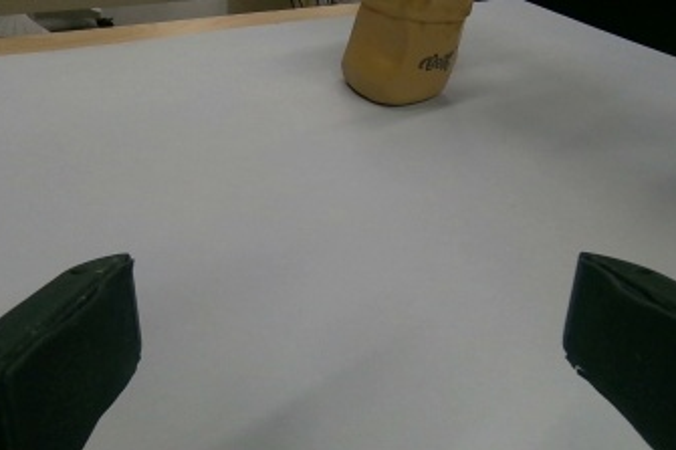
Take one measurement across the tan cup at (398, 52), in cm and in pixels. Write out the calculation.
Actual size ≈ 7.8 cm
Endpoints: (346, 52), (455, 52)
Size in the image = 455 − 346 = 109 px
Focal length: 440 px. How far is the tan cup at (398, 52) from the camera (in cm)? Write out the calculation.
Depth = focal length × actual size / size in the image = 440 × 7.8 / 109 = 31.5 cm
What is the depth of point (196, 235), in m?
0.205
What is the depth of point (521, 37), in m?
0.484
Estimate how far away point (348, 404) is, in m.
0.153
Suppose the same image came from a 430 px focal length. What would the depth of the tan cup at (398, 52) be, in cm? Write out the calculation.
Depth = focal length × actual size / size in the image = 430 × 7.8 / 109 = 30.8 cm
